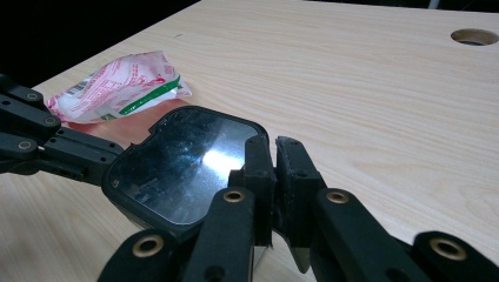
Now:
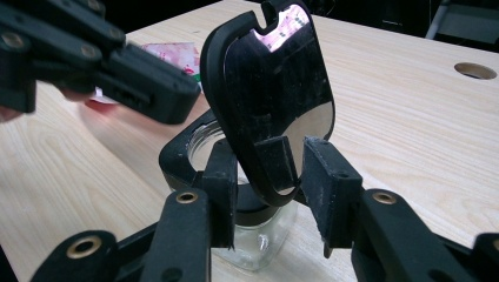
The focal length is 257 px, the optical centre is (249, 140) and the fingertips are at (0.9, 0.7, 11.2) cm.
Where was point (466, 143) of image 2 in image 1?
[464, 121]
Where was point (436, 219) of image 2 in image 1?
[429, 211]
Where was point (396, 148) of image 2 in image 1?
[385, 136]
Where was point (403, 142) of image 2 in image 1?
[393, 128]
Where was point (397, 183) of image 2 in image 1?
[386, 175]
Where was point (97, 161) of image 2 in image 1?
[78, 184]
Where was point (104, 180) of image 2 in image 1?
[84, 203]
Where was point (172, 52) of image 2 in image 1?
[146, 61]
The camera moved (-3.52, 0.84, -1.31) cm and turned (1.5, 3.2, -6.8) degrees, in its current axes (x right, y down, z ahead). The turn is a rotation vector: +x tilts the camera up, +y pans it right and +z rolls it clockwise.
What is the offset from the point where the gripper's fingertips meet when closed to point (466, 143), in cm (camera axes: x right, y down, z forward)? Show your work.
In image 1: (464, 121)
Lens distortion: small
Without the rotation = (464, 121) rotated by (-1.5, -3.2, 6.8) degrees = (441, 152)
Parallax in x = 441 - 466 = -25 px
Pixels from centre = 441 - 249 = 192 px
Depth = (focal length · move right - pixels from centre · move ahead) / parallax = (257 · (-3.52) - 192 · (-1.31)) / (-25) = (-904.64 - (-251.52)) / (-25) = -653.12 / (-25) = 26.1 cm
Right of the camera ≈ 22.4 cm
Down from the camera ≈ 0.3 cm
From the fingertips = (right, down, depth) - fingertips = (22.4, 0.3, 26.1) - (0.9, 0.7, 11.2) = (21.5, -0.4, 14.9) cm
Between the fingers? no
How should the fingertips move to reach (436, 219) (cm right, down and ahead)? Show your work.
In image 1: (429, 211)
Lens distortion: small
Without the rotation = (429, 211) rotated by (-1.5, -3.2, 6.8) degrees = (400, 235)
Parallax in x = 400 - 436 = -36 px
Pixels from centre = 400 - 249 = 151 px
Depth = (focal length · move right - pixels from centre · move ahead) / parallax = (257 · (-3.52) - 151 · (-1.31)) / (-36) = (-904.64 - (-197.81)) / (-36) = -706.83 / (-36) = 19.6 cm
Right of the camera ≈ 14.4 cm
Down from the camera ≈ 6.1 cm
From the fingertips = (right, down, depth) - fingertips = (14.4, 6.1, 19.6) - (0.9, 0.7, 11.2) = (13.5, 5.4, 8.4) cm
Between the fingers? no
